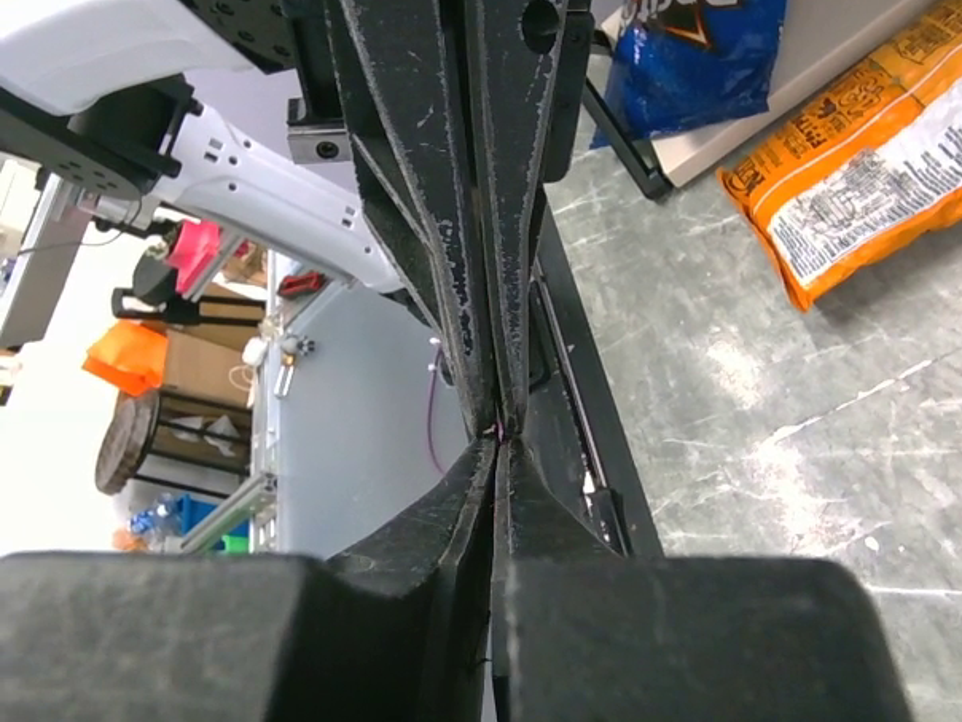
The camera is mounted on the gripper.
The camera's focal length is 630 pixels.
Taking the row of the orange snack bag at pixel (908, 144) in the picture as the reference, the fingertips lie below it.
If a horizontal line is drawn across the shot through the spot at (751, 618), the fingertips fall above it.
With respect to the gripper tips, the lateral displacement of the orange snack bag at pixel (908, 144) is 0.250 m to the right.
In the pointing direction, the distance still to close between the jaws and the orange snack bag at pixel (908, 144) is 0.283 m.
